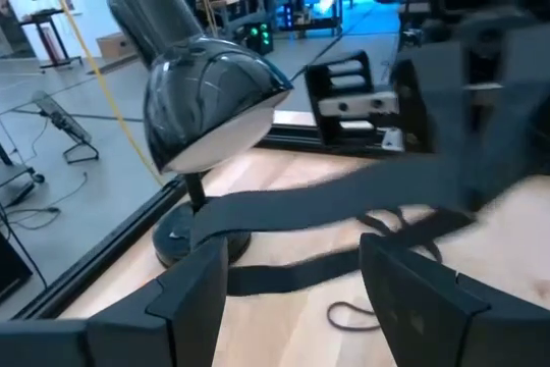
If the black lamp switched sides relative to the gripper, would it end up on the camera's left?
no

Is the statement 'the black lamp is to the right of the gripper, as the camera sees it' false or true?
false

